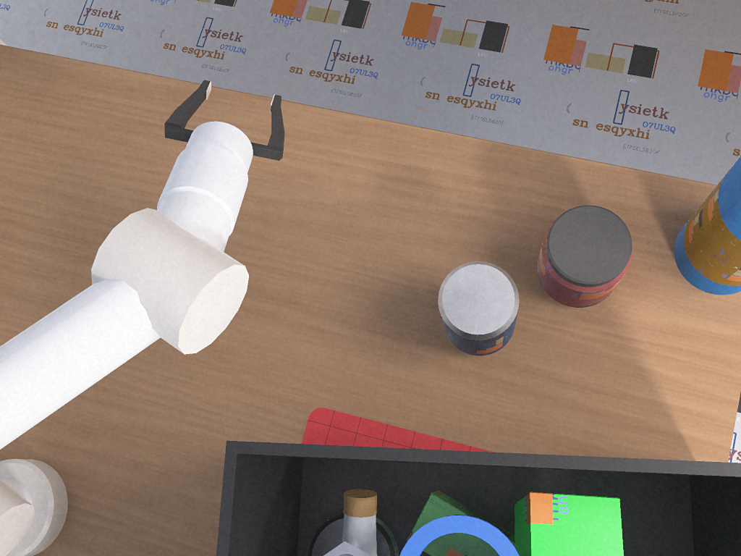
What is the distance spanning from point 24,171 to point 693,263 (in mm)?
772

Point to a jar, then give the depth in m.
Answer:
[584,255], 0.698 m

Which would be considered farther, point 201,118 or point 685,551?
point 201,118

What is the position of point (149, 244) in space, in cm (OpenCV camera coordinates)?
(-15.8, -2.4, 53.9)

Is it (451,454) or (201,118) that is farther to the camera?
(201,118)

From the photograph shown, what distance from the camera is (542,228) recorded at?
809 millimetres

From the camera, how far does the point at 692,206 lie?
791 millimetres

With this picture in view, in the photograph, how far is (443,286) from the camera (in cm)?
69.7

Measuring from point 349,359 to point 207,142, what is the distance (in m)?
0.28

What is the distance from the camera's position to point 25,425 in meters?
0.53

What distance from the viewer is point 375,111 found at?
1855 mm

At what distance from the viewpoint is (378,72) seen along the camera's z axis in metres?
1.88

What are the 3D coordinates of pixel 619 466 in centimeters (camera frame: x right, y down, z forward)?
(17.6, 13.3, 53.2)

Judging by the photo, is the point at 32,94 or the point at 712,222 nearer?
the point at 712,222

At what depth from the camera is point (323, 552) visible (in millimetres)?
723

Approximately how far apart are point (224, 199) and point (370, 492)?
0.964ft

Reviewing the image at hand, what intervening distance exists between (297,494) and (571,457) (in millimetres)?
324

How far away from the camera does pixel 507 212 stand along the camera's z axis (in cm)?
81.9
